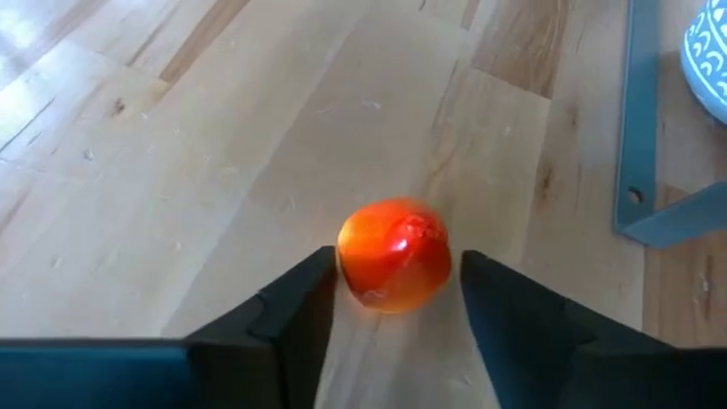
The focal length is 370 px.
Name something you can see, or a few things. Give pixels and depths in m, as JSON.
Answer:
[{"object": "red-orange round fruit", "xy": [394, 252], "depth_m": 0.095}]

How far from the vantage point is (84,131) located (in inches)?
4.56

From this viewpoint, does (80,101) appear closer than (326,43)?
Yes

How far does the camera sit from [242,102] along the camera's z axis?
13.0cm

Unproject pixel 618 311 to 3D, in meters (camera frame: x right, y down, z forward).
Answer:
(0.083, 0.034, 0.119)

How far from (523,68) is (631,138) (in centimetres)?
5.3

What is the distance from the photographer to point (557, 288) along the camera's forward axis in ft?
0.39

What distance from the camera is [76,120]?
0.384 ft

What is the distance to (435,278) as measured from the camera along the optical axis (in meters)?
0.10

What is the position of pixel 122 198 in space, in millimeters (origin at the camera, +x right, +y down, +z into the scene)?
(-73, -3, 109)

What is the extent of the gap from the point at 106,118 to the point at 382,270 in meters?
0.10

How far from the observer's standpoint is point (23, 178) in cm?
10.7

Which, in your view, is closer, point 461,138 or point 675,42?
point 461,138

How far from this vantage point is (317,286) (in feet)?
0.26

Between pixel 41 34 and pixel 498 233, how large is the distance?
173 millimetres

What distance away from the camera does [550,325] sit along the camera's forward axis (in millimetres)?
64

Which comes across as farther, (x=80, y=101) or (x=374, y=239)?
(x=80, y=101)

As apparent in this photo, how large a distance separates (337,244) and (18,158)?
99 millimetres
